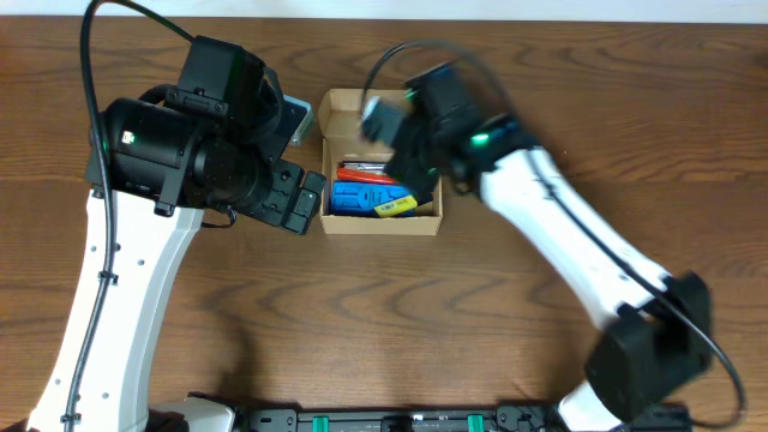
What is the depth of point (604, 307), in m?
0.447
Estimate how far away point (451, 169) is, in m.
0.567
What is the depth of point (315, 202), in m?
0.552
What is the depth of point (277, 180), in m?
0.538
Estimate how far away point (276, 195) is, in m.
0.537
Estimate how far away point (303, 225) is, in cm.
55.0
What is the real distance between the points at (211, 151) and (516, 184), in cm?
28.0
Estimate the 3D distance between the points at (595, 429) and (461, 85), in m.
0.412
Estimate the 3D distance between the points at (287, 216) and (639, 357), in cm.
34.1
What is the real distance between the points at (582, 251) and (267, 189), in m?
0.296
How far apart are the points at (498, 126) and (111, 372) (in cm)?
40.6
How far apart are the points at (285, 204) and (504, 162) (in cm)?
21.7
